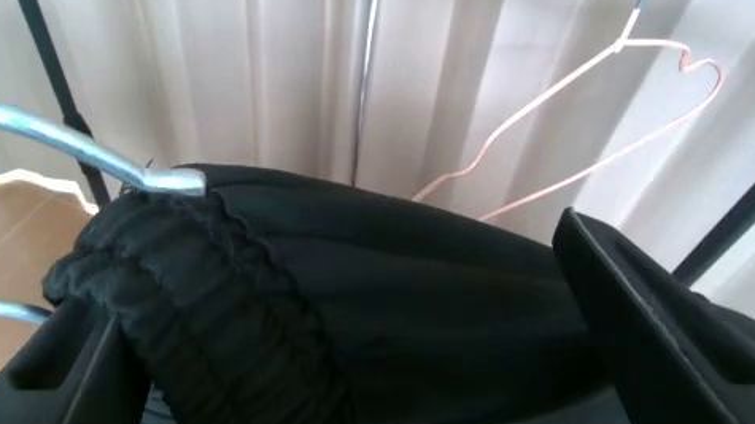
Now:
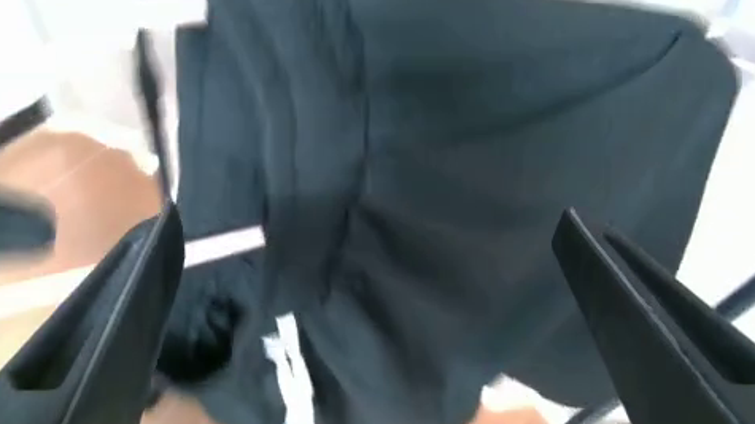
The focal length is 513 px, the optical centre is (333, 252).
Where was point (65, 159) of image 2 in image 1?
[7, 218]
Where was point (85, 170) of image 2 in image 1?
[29, 225]
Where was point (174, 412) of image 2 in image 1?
out of view
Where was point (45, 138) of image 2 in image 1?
out of view
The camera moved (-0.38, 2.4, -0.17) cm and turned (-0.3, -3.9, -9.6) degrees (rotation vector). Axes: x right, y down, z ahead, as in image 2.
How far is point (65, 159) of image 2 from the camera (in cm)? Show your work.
Match in image 1: (7, 218)
Lens distortion: small
With the camera's turn undone = (7, 218) rotated by (0.3, 3.9, 9.6) degrees = (64, 168)
Parallax in y = 168 − 159 = 9 px, too small to triangulate
Estimated depth ≈ 157.9 cm
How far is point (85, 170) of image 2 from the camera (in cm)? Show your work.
Match in image 1: (29, 225)
Lens distortion: small
With the camera's turn undone = (29, 225) rotated by (0.3, 3.9, 9.6) degrees = (83, 178)
Parallax in y = 178 − 170 = 8 px, too small to triangulate
Estimated depth ≈ 155.8 cm
